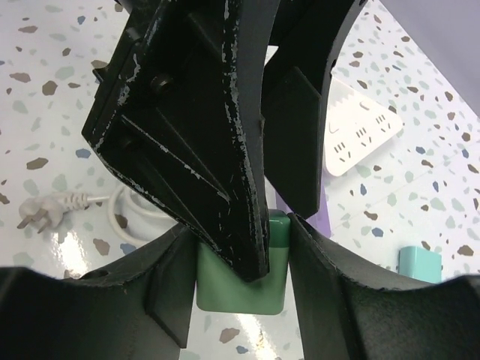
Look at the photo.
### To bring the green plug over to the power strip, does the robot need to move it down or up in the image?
up

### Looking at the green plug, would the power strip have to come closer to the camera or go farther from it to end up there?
closer

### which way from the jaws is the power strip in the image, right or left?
right

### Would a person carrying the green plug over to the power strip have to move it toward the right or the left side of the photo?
right

